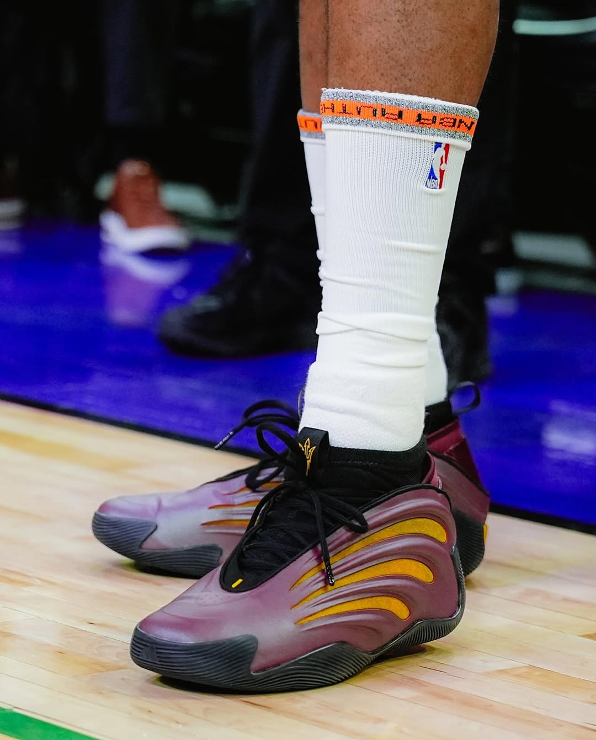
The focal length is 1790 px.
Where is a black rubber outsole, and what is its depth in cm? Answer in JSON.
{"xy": [287, 675], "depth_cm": 130.1}
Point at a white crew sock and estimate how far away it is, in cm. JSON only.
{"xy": [381, 261], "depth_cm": 134.3}
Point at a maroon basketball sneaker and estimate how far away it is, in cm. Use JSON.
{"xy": [238, 494], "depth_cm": 154.8}
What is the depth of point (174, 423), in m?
2.059
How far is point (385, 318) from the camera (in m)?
1.344
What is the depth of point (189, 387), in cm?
227.7
